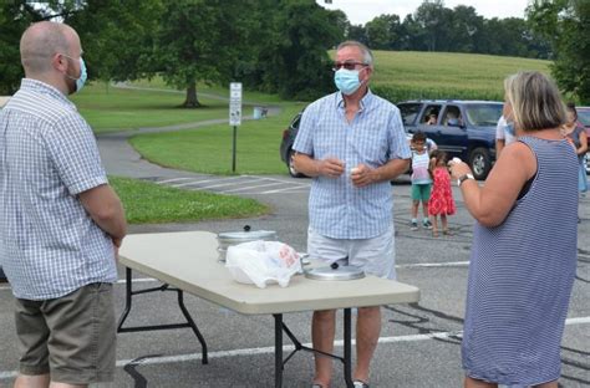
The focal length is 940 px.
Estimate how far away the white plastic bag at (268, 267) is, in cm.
434.0
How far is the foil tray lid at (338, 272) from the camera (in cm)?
456.2
